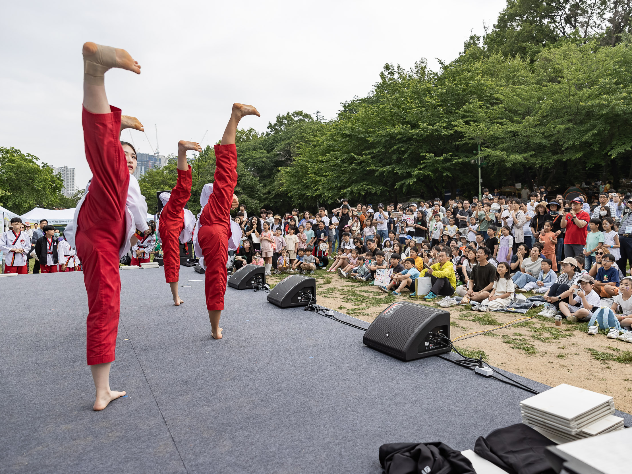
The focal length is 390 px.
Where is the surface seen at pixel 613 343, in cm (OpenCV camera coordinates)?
(309, 111, 394)

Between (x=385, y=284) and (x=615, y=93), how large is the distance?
10672 mm

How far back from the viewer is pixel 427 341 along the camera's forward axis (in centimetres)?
297

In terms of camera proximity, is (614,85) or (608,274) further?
(614,85)

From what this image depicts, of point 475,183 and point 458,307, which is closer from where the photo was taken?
point 458,307

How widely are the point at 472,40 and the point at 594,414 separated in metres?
28.1

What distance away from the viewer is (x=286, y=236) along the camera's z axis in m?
10.2

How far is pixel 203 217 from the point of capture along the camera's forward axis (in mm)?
3412

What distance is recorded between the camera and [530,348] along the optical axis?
3821 mm

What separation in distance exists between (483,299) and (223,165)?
4.59 metres

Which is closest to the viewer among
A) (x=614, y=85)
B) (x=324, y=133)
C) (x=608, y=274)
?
(x=608, y=274)

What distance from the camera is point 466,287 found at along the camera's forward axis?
648 cm

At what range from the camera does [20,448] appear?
1.82 metres

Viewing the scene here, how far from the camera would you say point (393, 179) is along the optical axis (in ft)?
62.1

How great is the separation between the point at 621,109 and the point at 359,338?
1259 centimetres

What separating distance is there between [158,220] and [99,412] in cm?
290

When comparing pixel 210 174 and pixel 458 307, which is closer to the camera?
pixel 458 307

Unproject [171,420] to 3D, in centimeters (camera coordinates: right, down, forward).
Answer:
(-75, 95, 205)

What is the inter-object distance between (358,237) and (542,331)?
5878mm

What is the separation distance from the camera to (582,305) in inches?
190

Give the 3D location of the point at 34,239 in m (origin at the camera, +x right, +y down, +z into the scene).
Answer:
(-7.58, 0.08, 10.85)

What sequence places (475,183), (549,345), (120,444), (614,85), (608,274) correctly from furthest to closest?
(475,183) → (614,85) → (608,274) → (549,345) → (120,444)

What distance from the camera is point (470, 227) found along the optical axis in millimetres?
9020
